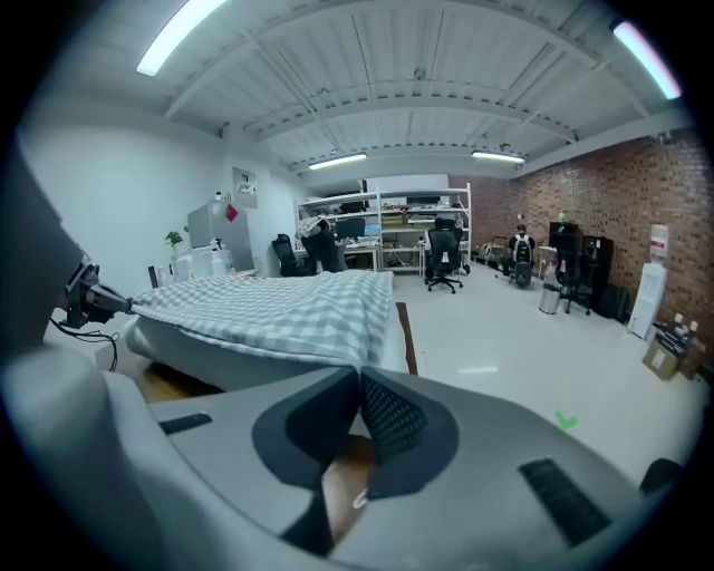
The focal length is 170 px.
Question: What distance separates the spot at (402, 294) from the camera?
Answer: Close to 257 centimetres.

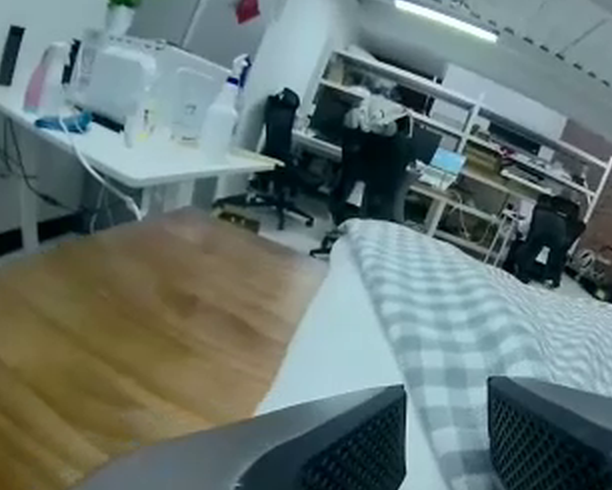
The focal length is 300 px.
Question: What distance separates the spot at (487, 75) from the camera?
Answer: Close to 310 centimetres.

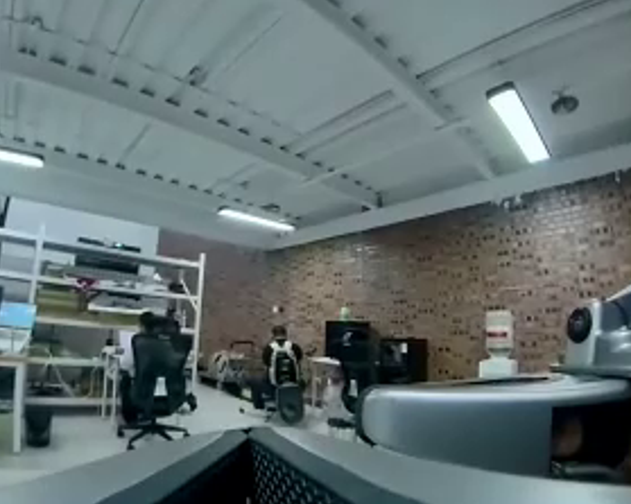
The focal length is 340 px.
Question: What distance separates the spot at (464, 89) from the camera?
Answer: Close to 248 centimetres.

